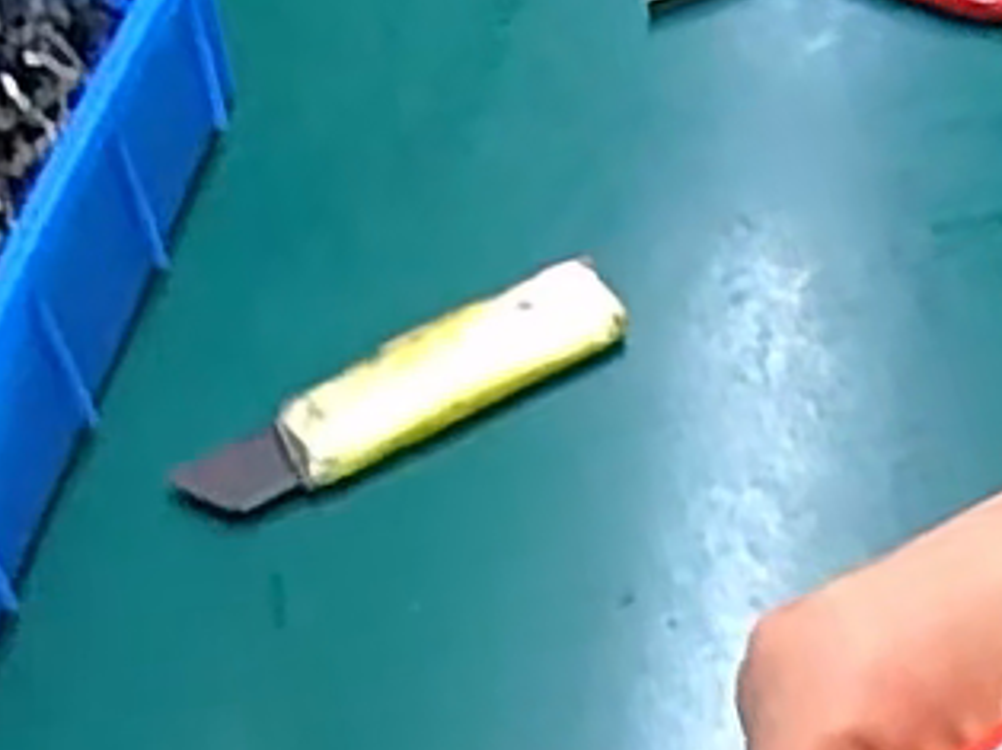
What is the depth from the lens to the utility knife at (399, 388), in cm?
42.1
